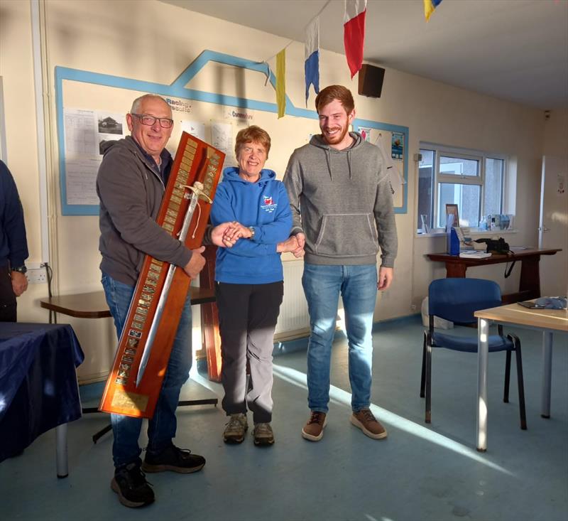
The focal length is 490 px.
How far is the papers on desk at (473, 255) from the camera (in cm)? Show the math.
Opposite edges: (459, 253), (491, 255)
Actual span ≈ 33.1 cm
Span in the image = √((491 − 459)² + (255 − 253)²) = 32 px
Distance = focal length × actual span ÷ span in the image = 490 × 33.1 ÷ 32 = 506.8 cm
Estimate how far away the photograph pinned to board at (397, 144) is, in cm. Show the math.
Opposite edges: (398, 132), (397, 159)
Actual span ≈ 26.4 cm
Span in the image = √((398 − 397)² + (159 − 132)²) = 27 px
Distance = focal length × actual span ÷ span in the image = 490 × 26.4 ÷ 27 = 479.1 cm
